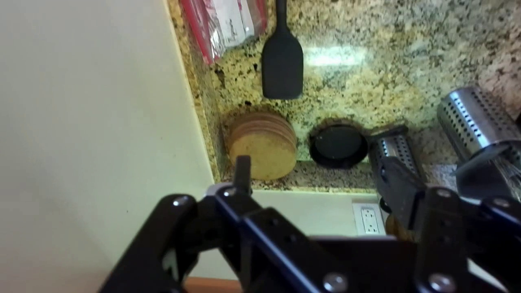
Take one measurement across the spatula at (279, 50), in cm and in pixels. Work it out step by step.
Physical size ≈ 8.7 cm
Endpoints: (262, 50), (302, 50)
Size in the image = 302 - 262 = 40 px
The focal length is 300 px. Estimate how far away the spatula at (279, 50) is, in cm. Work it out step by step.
Distance = focal length × physical size / size in the image = 300 × 8.7 / 40 = 65.2 cm
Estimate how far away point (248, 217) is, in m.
0.097
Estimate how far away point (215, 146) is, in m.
0.757
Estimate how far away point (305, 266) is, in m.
0.074
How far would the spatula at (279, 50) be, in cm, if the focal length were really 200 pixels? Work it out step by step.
Distance = focal length × physical size / size in the image = 200 × 8.7 / 40 = 43.5 cm
